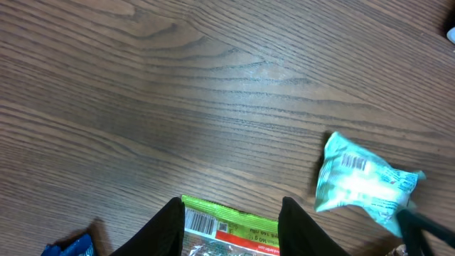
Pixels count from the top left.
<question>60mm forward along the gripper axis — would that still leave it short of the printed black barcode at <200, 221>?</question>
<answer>Yes</answer>
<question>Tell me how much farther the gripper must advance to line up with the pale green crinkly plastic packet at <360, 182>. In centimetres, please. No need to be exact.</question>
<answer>13cm</answer>
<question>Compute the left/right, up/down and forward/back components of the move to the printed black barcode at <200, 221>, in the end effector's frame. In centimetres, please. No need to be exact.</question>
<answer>3cm to the left, 12cm down and 10cm forward</answer>
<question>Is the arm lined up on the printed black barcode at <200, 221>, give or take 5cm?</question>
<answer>No</answer>
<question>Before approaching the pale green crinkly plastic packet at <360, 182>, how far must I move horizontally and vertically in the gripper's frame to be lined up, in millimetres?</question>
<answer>147mm to the right and 93mm down</answer>
